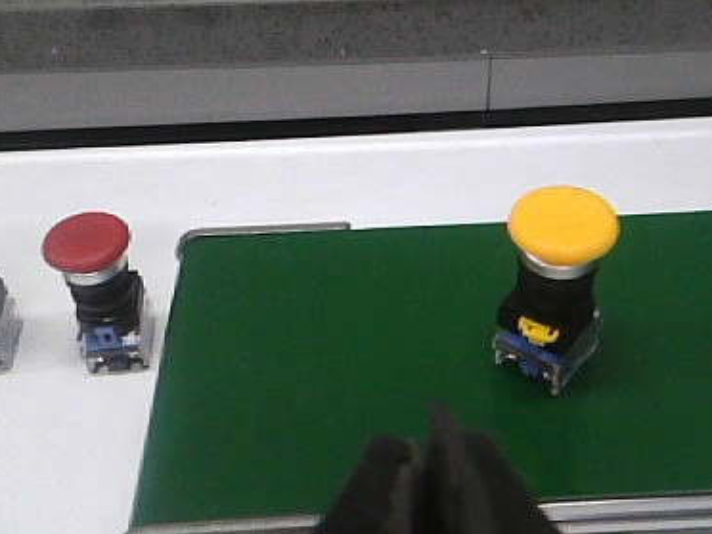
Operator: Would pixel (x=358, y=240) be more than 30 inches from the camera in this shot?
Robot: No
Operator: Depth reading at pixel (x=43, y=173)? Tell me briefly.
Robot: Pixel (x=43, y=173) sits about 23 inches away.
Operator: Taking depth into account, what's the distance between pixel (x=43, y=173) and pixel (x=318, y=96)? Tell me briefly.
Robot: I'd say 7 inches.
Operator: What's the camera depth reading for pixel (x=347, y=533)? Tell me briefly.
Robot: That's 4 inches.
